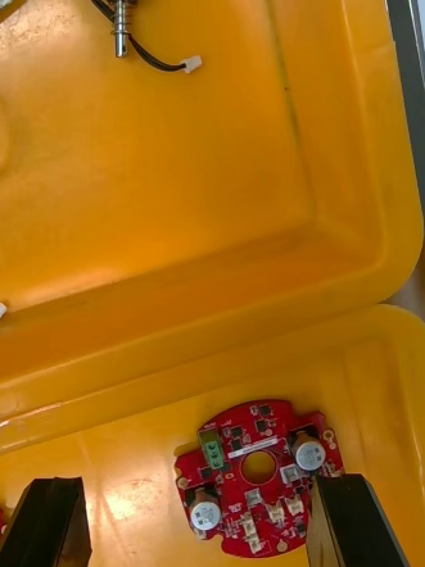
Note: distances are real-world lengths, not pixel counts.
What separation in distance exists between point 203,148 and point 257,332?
9.3 centimetres

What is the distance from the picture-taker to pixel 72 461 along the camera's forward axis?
276 mm

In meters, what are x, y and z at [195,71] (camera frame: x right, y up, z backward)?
(-0.008, 0.096, -0.223)

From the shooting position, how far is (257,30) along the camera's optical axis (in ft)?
0.727

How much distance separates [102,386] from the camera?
0.194 metres

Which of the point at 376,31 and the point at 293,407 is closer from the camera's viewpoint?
the point at 376,31

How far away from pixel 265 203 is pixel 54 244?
0.339 ft

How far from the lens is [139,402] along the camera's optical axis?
198 mm

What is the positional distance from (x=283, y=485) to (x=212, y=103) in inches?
8.19

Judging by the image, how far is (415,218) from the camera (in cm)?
19.0

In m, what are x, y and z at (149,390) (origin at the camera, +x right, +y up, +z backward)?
(-0.024, -0.041, -0.197)

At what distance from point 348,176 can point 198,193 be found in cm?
7.2

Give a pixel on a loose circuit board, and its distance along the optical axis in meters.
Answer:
[253, 477], 0.289 meters

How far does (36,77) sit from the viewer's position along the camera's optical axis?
0.215 metres

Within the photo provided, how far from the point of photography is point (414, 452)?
230 mm

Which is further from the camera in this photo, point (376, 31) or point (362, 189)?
point (362, 189)

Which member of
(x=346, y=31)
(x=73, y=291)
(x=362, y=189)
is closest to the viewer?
(x=346, y=31)

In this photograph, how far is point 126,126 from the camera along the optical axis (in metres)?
0.227
